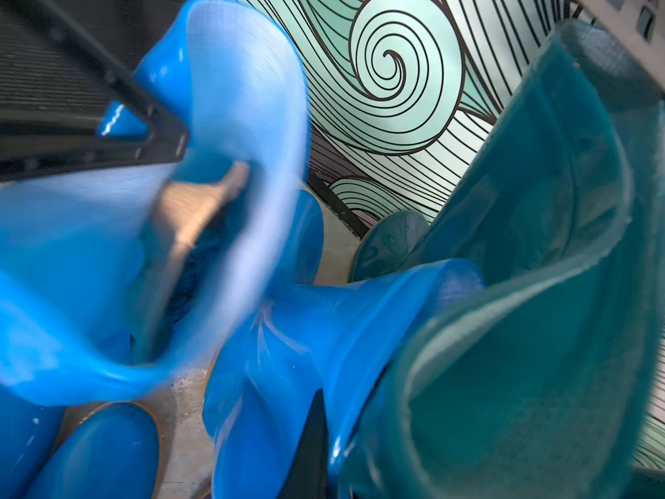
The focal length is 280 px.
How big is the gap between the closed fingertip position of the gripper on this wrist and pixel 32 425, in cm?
27.0

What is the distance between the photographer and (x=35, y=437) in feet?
0.714

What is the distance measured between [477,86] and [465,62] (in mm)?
23

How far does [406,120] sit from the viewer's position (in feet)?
1.046

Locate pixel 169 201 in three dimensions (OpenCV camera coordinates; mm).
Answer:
(-68, -19, 118)

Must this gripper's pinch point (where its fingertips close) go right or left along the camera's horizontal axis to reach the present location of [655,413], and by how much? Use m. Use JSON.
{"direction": "right", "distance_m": 0.393}

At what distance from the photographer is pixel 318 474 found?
6.4cm

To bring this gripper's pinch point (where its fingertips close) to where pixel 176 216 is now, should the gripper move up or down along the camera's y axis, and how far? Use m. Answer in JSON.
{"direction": "up", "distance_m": 0.063}

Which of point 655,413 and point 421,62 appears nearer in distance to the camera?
point 421,62

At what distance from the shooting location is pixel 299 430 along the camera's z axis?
10.9 centimetres

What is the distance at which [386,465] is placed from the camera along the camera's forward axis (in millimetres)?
64

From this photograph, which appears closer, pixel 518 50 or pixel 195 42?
pixel 195 42

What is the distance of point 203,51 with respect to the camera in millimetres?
108

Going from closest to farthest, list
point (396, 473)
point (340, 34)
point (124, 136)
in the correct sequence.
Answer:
1. point (396, 473)
2. point (124, 136)
3. point (340, 34)

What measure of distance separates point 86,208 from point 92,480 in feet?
0.719

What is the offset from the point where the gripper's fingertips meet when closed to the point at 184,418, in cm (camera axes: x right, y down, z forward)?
(-14.7, 10.5, 18.3)

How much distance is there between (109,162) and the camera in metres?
0.107

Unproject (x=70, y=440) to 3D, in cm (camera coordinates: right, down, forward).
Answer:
(-20.5, 14.0, 22.4)

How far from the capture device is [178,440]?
272 mm

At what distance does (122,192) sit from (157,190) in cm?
1.2

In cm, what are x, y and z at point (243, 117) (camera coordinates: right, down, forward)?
(-3.9, -5.4, 12.3)

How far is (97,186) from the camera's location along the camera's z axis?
0.108m

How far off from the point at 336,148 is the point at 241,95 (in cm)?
29.8

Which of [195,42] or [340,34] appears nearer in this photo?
[195,42]

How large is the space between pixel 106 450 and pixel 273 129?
0.871 ft

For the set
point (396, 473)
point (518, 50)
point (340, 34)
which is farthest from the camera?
point (340, 34)

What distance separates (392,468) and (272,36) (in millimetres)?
143
